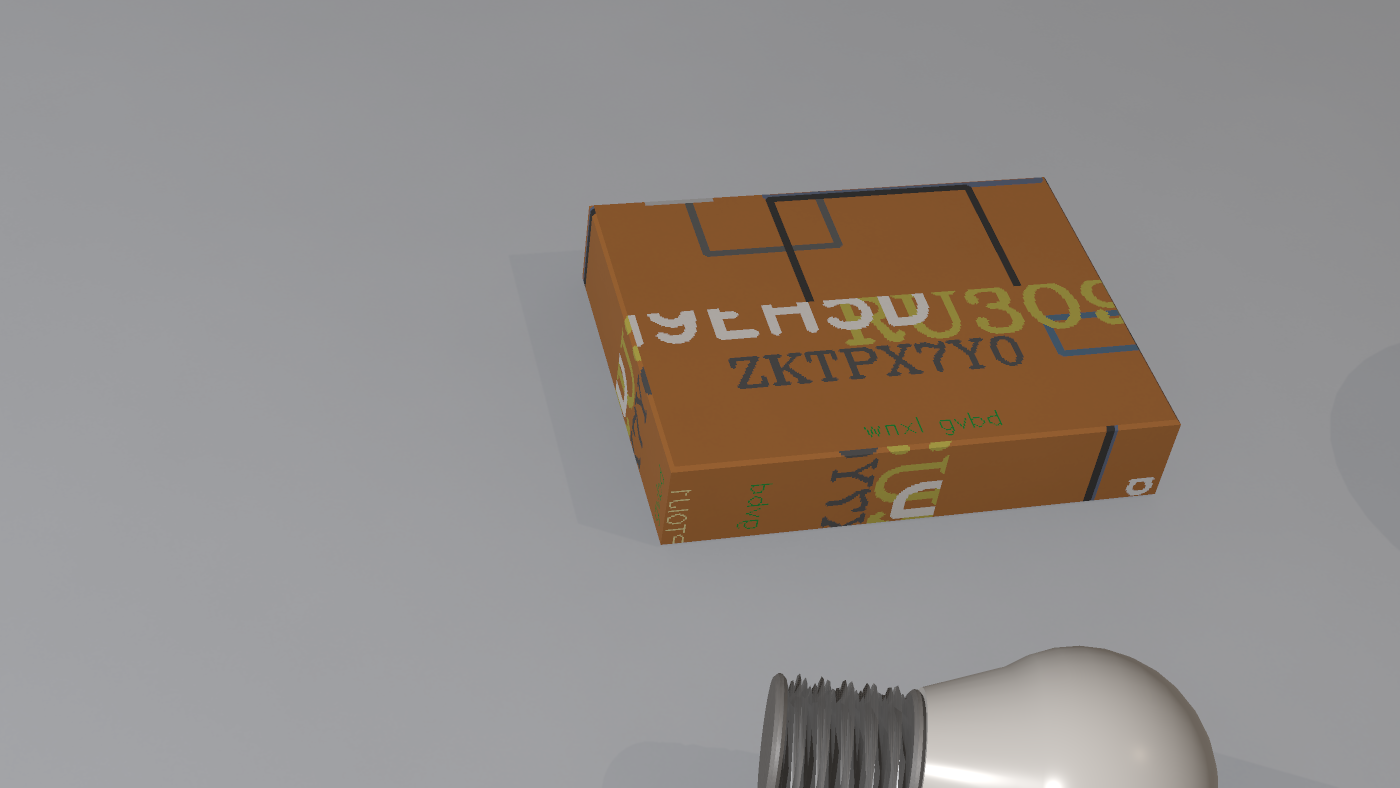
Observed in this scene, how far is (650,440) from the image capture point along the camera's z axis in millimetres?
428

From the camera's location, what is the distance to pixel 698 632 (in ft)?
1.353

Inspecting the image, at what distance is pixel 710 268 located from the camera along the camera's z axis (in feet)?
1.500

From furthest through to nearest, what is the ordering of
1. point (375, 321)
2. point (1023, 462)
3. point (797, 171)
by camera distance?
point (797, 171) → point (375, 321) → point (1023, 462)

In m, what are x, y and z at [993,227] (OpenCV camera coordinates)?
(0.067, -0.038, 0.478)

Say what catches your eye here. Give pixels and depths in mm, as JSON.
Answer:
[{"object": "box", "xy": [867, 358], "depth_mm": 442}]

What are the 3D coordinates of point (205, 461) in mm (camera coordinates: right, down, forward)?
(-101, 14, 431)

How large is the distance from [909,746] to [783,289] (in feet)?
0.423

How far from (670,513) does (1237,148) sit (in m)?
0.215

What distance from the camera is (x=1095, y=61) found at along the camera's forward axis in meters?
0.573

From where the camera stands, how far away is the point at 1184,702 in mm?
360

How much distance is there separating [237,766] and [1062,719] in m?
0.147

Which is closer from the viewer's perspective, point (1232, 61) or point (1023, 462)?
point (1023, 462)

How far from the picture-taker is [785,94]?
0.546 m

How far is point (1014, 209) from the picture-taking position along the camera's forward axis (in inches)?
19.06

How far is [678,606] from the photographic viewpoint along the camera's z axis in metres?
0.417

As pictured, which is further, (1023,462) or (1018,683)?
(1023,462)

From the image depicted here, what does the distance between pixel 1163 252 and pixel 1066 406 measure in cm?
9.4
